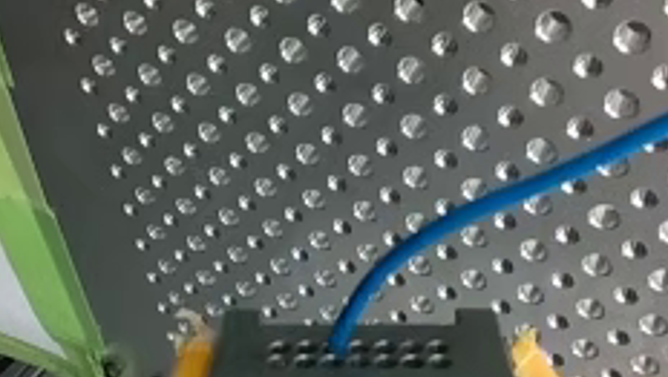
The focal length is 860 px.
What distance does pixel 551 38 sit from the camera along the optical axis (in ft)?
0.769

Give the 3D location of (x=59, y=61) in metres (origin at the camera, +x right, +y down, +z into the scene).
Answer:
(-0.102, -0.047, 0.326)

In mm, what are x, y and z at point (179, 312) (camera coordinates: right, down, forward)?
(-71, 57, 397)

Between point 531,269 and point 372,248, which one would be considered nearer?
point 531,269

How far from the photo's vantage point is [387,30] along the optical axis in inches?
10.02

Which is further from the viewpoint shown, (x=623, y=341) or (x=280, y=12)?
(x=623, y=341)

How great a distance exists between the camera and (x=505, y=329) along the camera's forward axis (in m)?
0.311

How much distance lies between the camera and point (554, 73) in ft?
0.783

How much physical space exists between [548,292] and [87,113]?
0.185m

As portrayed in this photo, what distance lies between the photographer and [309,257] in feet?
1.092

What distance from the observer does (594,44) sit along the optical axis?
22.8 centimetres

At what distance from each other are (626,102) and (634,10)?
2.8cm

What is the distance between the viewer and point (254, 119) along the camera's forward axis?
0.300m

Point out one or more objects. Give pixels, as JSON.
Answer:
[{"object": "blue cable", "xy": [652, 130]}]

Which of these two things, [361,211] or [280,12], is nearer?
[280,12]

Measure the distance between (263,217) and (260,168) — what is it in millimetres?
24

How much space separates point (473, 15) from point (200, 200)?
0.471 feet

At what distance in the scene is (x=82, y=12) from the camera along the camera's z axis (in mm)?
307
